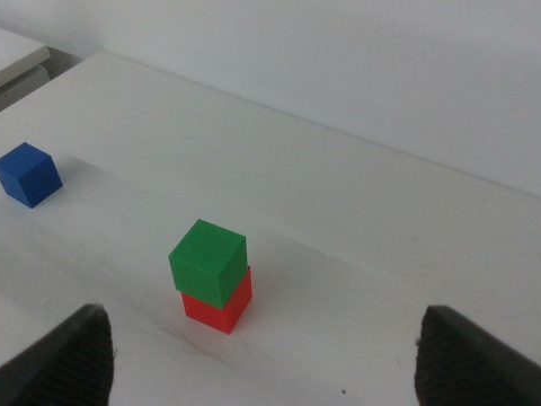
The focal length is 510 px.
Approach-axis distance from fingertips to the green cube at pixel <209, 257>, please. 29.9 centimetres
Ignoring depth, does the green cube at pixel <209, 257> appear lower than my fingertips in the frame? no
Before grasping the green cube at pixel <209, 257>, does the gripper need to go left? yes
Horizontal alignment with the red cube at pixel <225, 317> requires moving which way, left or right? left
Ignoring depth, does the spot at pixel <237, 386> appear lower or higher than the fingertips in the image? lower
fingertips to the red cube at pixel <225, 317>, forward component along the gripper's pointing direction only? 31.5 centimetres
